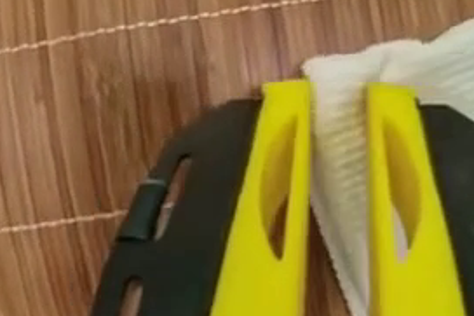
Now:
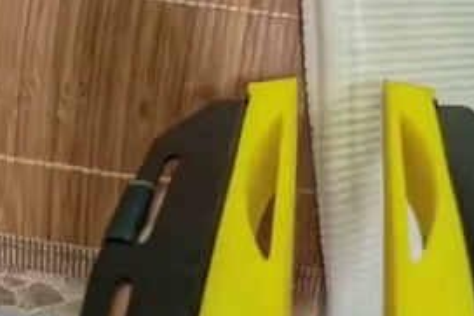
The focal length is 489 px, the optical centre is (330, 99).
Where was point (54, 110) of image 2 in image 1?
out of view
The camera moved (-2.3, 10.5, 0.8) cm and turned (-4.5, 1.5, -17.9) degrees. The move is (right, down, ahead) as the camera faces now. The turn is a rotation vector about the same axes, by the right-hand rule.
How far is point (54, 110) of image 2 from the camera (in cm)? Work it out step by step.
Match in image 1: out of view, so can't triangulate
Estimated depth ~ 15.9 cm
